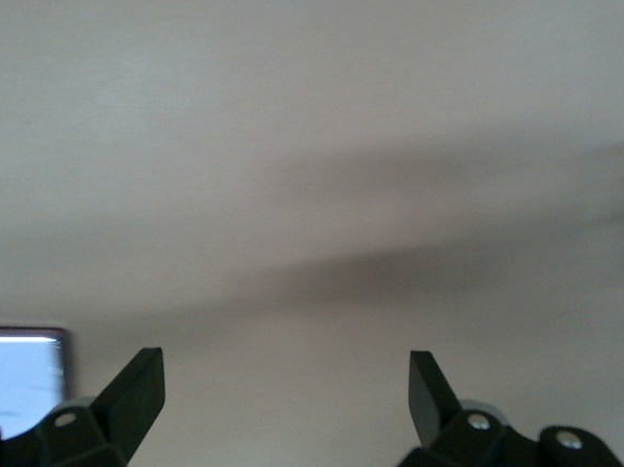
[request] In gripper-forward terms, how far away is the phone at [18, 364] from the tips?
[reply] About 11.9 centimetres along the axis.
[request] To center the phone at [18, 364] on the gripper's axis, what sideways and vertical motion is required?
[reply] Go 19.6 centimetres to the left and 6.2 centimetres down.
